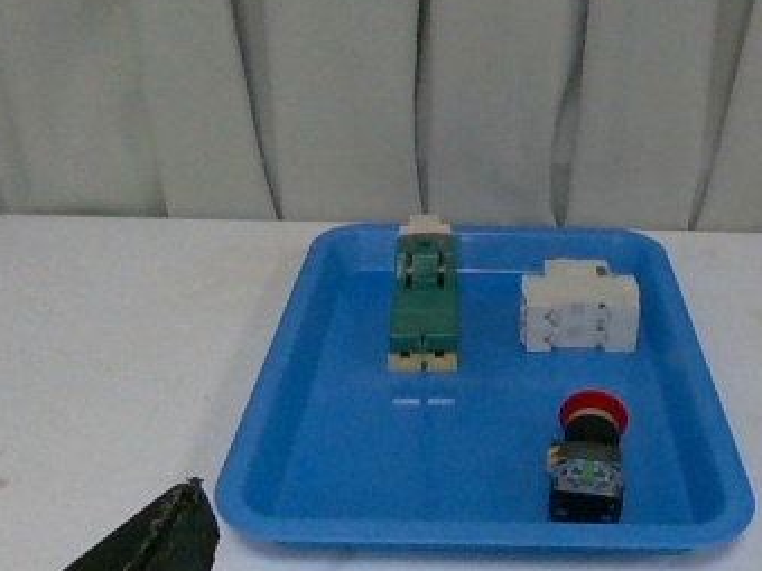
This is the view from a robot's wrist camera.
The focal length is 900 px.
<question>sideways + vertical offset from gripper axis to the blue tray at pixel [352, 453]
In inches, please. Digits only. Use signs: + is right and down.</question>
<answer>[-3, 10]</answer>
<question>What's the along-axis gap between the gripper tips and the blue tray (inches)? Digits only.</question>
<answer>13</answer>
